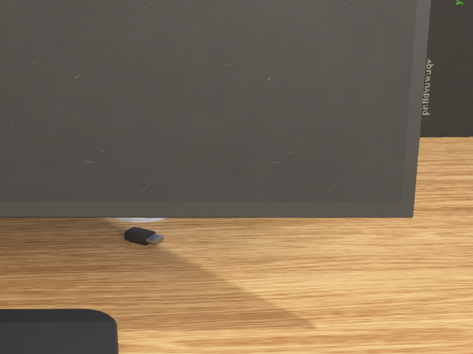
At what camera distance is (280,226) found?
4.277 ft

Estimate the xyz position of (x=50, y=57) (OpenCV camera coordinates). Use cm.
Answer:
(-11.7, -7.5, 94.6)

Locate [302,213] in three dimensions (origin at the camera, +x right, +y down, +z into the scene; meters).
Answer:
(0.044, 0.024, 0.998)

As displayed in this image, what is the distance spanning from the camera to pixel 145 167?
0.98 m

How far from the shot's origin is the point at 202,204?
98.9 cm

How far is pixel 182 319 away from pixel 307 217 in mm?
163

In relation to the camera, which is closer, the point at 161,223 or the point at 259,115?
the point at 259,115

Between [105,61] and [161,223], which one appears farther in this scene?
[161,223]

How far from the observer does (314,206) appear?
99.7cm

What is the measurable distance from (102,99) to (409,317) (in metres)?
0.32

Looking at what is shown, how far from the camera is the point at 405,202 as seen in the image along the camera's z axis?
1.00m

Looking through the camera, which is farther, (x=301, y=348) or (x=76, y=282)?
(x=76, y=282)

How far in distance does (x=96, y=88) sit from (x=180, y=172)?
7.9 cm

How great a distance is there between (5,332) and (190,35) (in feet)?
0.86

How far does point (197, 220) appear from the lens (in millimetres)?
1310

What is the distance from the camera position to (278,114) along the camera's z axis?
3.192 ft

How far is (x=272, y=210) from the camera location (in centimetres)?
99.5
